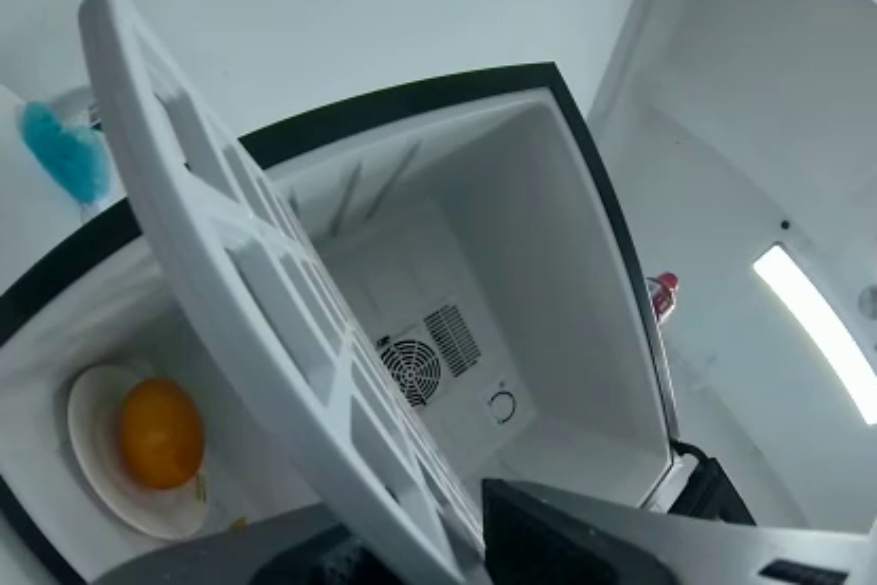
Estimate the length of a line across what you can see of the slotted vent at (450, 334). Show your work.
Physical size ≈ 8.3 cm
Endpoints: (439, 311), (468, 367)
Apparent size = √((468 - 439)² + (367 - 311)²) = 63 px
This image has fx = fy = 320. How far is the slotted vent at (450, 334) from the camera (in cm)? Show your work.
Distance from the camera = focal length × physical size / apparent size = 320 × 8.3 / 63 = 42.2 cm
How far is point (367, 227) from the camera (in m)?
0.342
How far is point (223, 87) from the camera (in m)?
0.433
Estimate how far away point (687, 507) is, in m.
0.235
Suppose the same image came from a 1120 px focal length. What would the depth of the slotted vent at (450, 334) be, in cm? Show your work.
Distance from the camera = focal length × physical size / apparent size = 1120 × 8.3 / 63 = 147.6 cm
